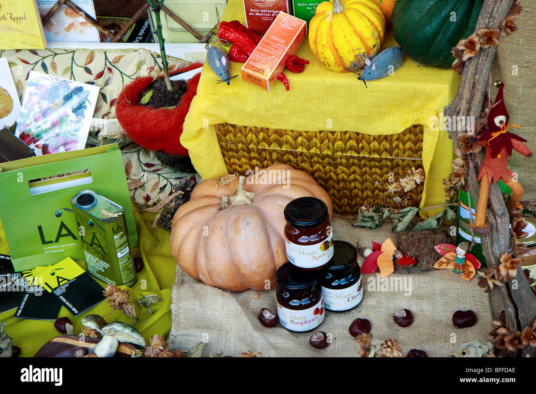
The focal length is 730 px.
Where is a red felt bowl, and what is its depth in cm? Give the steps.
Position in the image: (153, 118)
Opposite edges: (123, 129), (196, 92)
Span in the image = √((196 − 123)² + (129 − 92)²) = 82 px
Real span ≈ 14.2 cm
Distance = focal length × real span ÷ span in the image = 730 × 14.2 ÷ 82 = 126.4 cm
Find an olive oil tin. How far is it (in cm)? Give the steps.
Position in the image: (104, 238)
Opposite edges: (85, 190), (122, 284)
Span in the image = √((122 − 85)² + (284 − 190)²) = 101 px
Real span ≈ 15.5 cm
Distance = focal length × real span ÷ span in the image = 730 × 15.5 ÷ 101 = 112.0 cm
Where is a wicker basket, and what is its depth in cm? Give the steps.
Position in the image: (330, 160)
Opposite edges: (219, 142), (421, 184)
Span in the image = √((421 − 219)² + (184 − 142)²) = 206 px
Real span ≈ 33.7 cm
Distance = focal length × real span ÷ span in the image = 730 × 33.7 ÷ 206 = 119.4 cm
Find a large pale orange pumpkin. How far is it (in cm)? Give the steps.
Position in the image: (239, 226)
Opposite edges: (184, 270), (306, 174)
Span in the image = √((306 − 184)² + (270 − 174)²) = 155 px
Real span ≈ 23.4 cm
Distance = focal length × real span ÷ span in the image = 730 × 23.4 ÷ 155 = 110.2 cm
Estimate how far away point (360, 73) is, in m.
1.094
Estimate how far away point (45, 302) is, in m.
1.136
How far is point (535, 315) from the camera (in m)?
0.911
